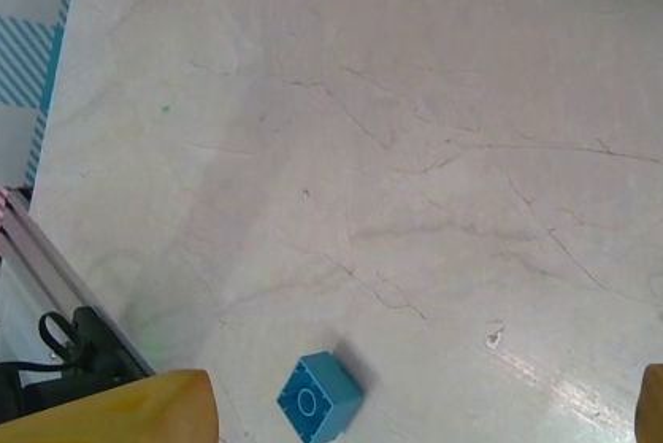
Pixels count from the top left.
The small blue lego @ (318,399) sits 12 inches from the camera.
